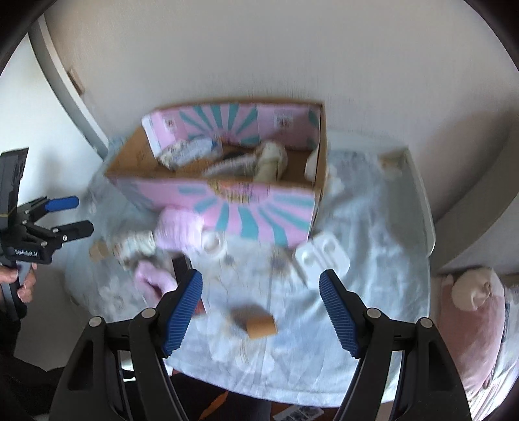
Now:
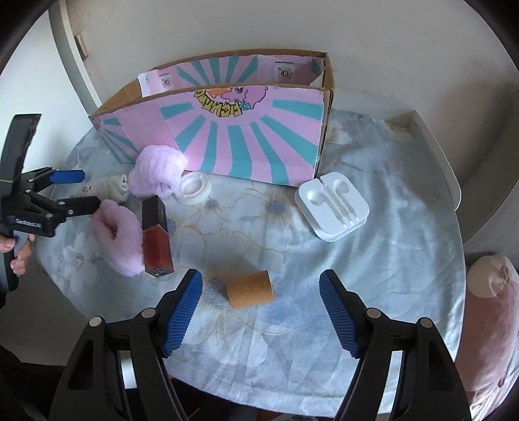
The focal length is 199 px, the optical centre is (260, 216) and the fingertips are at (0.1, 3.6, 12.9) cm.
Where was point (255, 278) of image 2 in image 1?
[264, 318]
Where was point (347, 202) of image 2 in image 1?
[333, 259]
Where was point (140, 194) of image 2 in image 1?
[166, 248]
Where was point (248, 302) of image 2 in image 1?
[260, 333]
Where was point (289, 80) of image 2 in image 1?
[288, 129]
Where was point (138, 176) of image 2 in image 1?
[164, 236]
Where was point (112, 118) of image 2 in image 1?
[129, 183]
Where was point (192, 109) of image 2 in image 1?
[206, 192]
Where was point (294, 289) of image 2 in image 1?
[291, 324]
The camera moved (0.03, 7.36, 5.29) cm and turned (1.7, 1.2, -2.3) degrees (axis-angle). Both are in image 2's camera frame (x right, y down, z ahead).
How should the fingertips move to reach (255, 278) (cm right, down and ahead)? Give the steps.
In image 1: (264, 318)
Lens distortion: too large to triangulate
Depth ≈ 13.6 cm
Right of the camera ≈ -0.3 cm
Down from the camera ≈ 4.4 cm
From the fingertips = (right, down, depth) − fingertips = (-0.3, 4.4, 13.6) − (0.1, 3.6, 12.9) = (-0.4, 0.8, 0.7) cm
Between the fingers? yes
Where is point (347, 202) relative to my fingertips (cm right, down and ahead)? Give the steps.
In image 1: (333, 259)
Lens distortion: small
Corrected for the turn = (333, 259) rotated by (-1.7, -1.2, 2.3) degrees = (327, 268)
Parallax in y = 268 − 202 = 66 px
Pixels from centre = 268 − 216 = 52 px
Depth = (focal length × move down − pixels from centre × move ahead) / parallax = (199 × 7.36 − 52 × 5.29) / 66 = (1464.64 − 275.08) / 66 = 1189.56 / 66 = 18.0 cm
Right of the camera ≈ 8.5 cm
Down from the camera ≈ -1.3 cm
From the fingertips = (right, down, depth) − fingertips = (8.5, -1.3, 18.0) − (0.1, 3.6, 12.9) = (8.4, -4.9, 5.1) cm
Between the fingers? no
